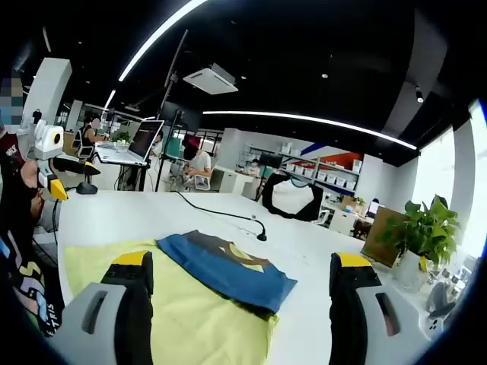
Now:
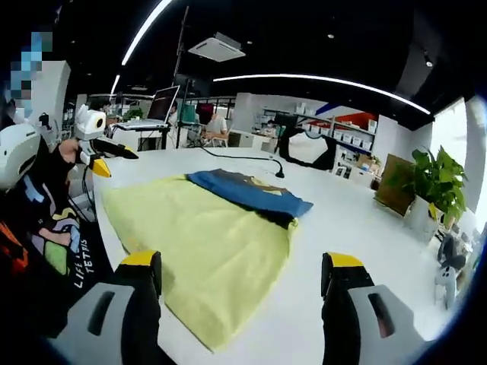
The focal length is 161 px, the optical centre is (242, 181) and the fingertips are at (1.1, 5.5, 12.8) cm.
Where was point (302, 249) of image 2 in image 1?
[282, 351]
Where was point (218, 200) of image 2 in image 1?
[191, 282]
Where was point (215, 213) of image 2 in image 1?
[187, 302]
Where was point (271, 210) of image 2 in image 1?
[249, 302]
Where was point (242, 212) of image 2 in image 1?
[217, 301]
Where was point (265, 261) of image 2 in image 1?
[242, 363]
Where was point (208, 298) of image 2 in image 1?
out of view
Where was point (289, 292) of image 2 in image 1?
out of view
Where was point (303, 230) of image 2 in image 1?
[286, 320]
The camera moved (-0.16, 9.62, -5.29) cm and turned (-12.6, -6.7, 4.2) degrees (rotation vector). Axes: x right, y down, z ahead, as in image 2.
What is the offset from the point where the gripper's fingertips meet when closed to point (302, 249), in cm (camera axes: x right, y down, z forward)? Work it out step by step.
In image 1: (282, 351)
Lens distortion: too large to triangulate
Estimated depth ≈ 23.5 cm
Right of the camera ≈ 10.0 cm
Down from the camera ≈ 11.3 cm
From the fingertips = (right, down, depth) - fingertips = (10.0, 11.3, 23.5) - (1.1, 5.5, 12.8) = (8.9, 5.8, 10.7) cm
Between the fingers? no
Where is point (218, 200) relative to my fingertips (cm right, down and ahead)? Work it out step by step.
In image 1: (191, 282)
Lens distortion: too large to triangulate
Estimated depth ≈ 35.0 cm
Right of the camera = (x - centre x) * depth / focal length = (218 - 242) * 35.0 / 161 = -5.2 cm
Down from the camera = (y - centre y) * depth / focal length = (200 - 181) * 35.0 / 161 = 4.1 cm
From the fingertips = (right, down, depth) - fingertips = (-5.2, 4.1, 35.0) - (1.1, 5.5, 12.8) = (-6.3, -1.4, 22.2) cm
Between the fingers? no
